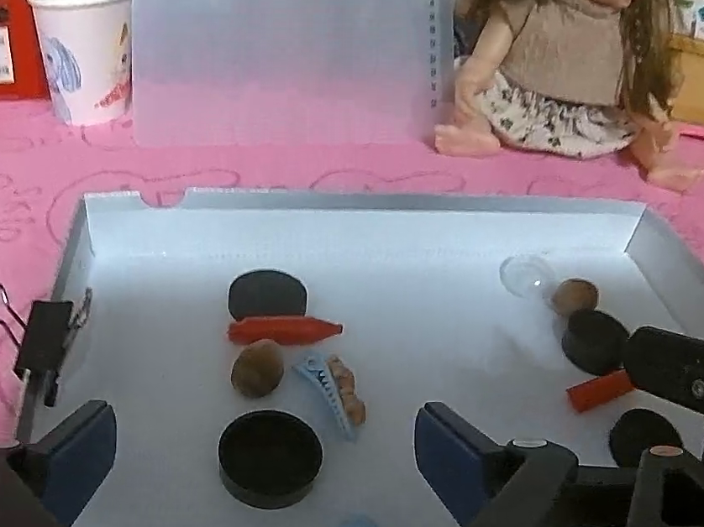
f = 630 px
Operator: Which side of the frame should the arm head for if it wants to avoid the seated doll located at <569, 70>: left or right?
A: left
B: right
Robot: A: left
Operator: Suppose the camera faces due south. Is the seated doll located at <569, 70> on the west or east side of the black round cap located at <270, 456>?
A: west
B: east
Robot: A: west
Operator: If a flash went off at the camera, which object would its light reach last, the black round cap located at <270, 456> or the seated doll located at <569, 70>?
A: the seated doll
B: the black round cap
Robot: A: the seated doll
